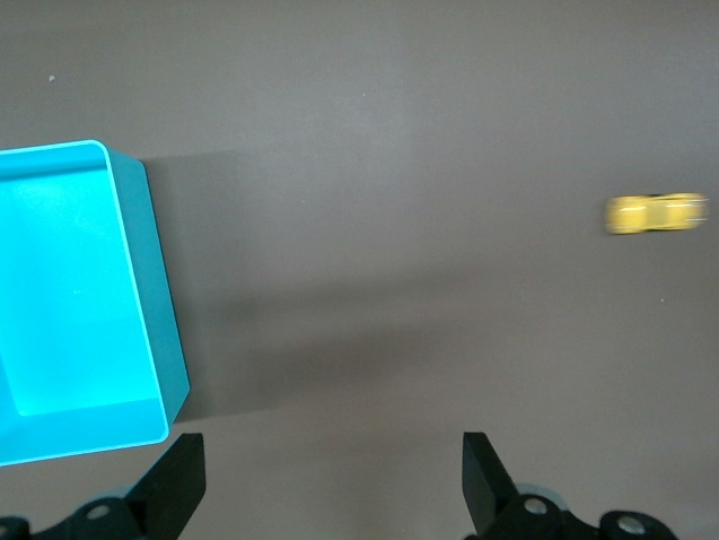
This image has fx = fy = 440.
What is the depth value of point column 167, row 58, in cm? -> 48.4 cm.
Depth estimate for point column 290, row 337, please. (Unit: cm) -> 55.6 cm.
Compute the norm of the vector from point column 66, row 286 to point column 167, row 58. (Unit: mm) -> 295 mm.
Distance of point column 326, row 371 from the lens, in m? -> 0.567 m.
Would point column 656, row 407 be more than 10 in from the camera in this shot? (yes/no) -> Yes.
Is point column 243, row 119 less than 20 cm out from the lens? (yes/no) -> No.
